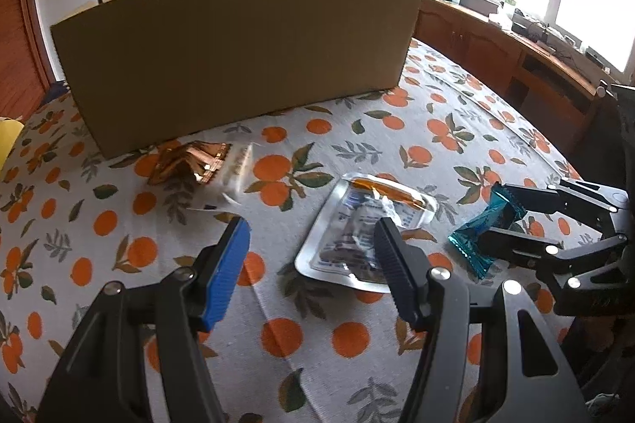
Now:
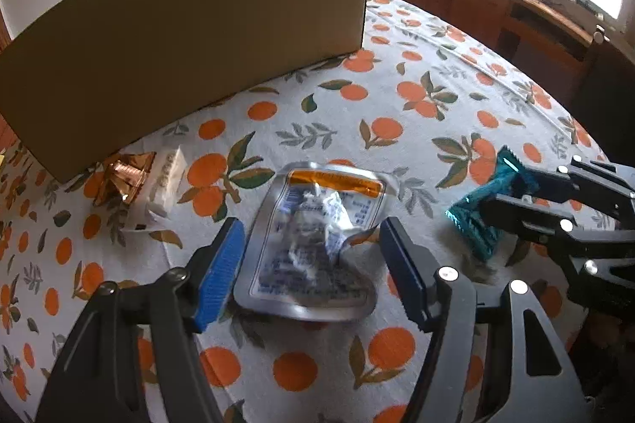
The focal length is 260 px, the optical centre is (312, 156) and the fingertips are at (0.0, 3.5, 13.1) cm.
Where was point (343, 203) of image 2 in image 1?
[395, 209]
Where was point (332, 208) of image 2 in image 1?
[389, 210]
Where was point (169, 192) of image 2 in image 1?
[240, 181]
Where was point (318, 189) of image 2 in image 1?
[376, 194]
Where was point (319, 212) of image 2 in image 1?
[380, 210]
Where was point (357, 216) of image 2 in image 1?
[404, 220]
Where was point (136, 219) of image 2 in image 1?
[206, 200]
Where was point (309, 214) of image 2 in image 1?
[371, 210]
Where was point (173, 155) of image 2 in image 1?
[246, 149]
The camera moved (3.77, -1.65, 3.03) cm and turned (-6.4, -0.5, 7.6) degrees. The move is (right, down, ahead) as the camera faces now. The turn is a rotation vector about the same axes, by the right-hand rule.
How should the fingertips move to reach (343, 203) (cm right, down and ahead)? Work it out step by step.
Match in image 1: (395, 209)
Lens distortion: too large to triangulate
Depth ≈ 12.1 cm
Right of the camera = (x - centre x) * depth / focal length = (343 - 312) * 12.1 / 260 = 1.4 cm
Down from the camera = (y - centre y) * depth / focal length = (203 - 156) * 12.1 / 260 = 2.2 cm
From the fingertips = (right, down, depth) - fingertips = (1.4, 2.2, 12.1) - (0.0, 3.5, 13.1) = (1.4, -1.3, -1.0) cm
Would closing now pinch that exact spot? maybe
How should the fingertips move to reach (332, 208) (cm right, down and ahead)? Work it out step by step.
Match in image 1: (389, 210)
Lens distortion: small
Corrected for the turn = (389, 210) rotated by (6.4, 0.5, -7.6) degrees = (395, 170)
Parallax in x = 395 - 332 = 63 px
Pixels from centre = 395 - 312 = 83 px
Depth = (focal length * move right - pixels from centre * move ahead) / parallax = (260 * 3.77 - 83 * 3.03) / 63 = (980.2 - 251.49) / 63 = 728.71 / 63 = 11.6 cm
Right of the camera = (x - centre x) * depth / focal length = (332 - 312) * 11.6 / 260 = 0.9 cm
Down from the camera = (y - centre y) * depth / focal length = (208 - 156) * 11.6 / 260 = 2.3 cm
From the fingertips = (right, down, depth) - fingertips = (0.9, 2.3, 11.6) - (0.0, 3.5, 13.1) = (0.9, -1.2, -1.5) cm
Would closing now pinch that exact spot? maybe
